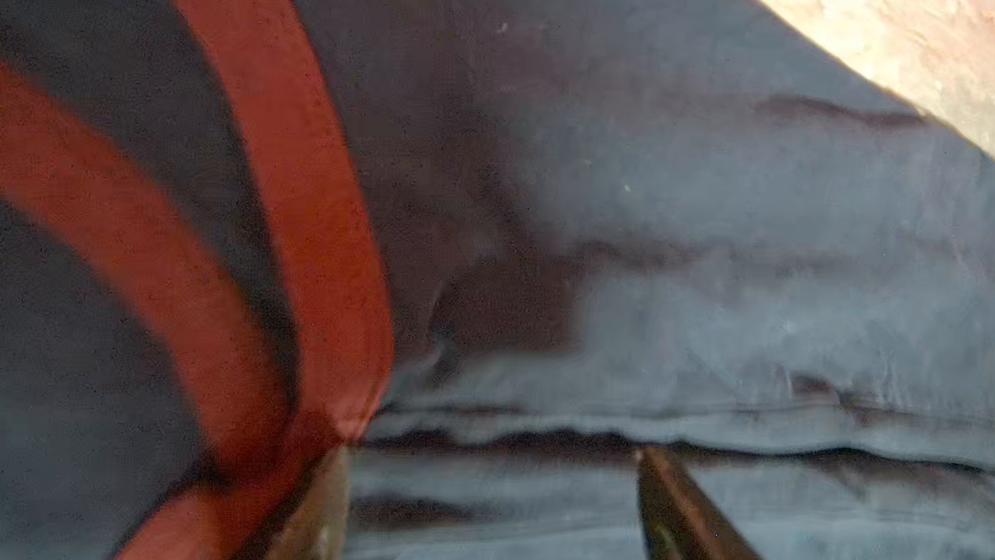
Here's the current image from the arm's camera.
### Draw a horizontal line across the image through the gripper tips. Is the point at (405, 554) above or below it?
Below

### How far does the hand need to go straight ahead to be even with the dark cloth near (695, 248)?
~6cm

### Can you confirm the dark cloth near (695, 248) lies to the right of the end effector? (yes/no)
Yes

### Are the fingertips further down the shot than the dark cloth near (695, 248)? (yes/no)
Yes

